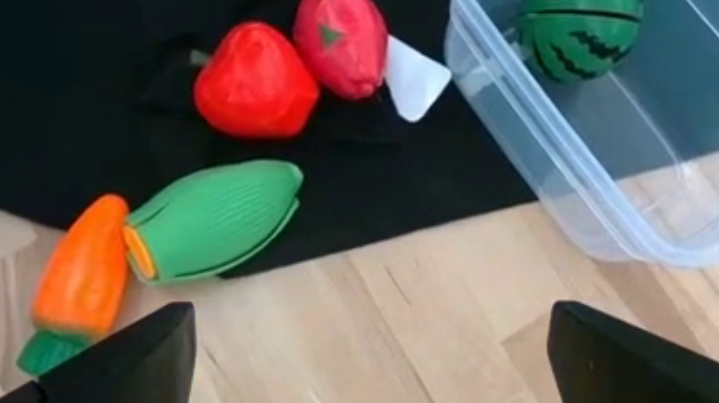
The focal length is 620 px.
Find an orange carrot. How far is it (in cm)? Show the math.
Position in the image: (81, 272)
Opposite edges: (69, 330), (110, 195)
Span in pixels = √((110 - 69)² + (330 - 195)²) = 141 px
Actual span ≈ 6.7 cm
Distance = focal length · actual span / span in pixels = 620 · 6.7 / 141 = 29.5 cm
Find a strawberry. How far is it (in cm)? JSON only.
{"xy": [343, 35], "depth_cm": 30.4}
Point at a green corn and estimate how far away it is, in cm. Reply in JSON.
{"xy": [211, 216], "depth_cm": 28.1}
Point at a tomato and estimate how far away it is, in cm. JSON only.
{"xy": [253, 79], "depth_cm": 29.2}
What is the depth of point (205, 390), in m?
0.309
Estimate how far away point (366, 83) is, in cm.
31.0
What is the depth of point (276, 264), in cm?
32.3
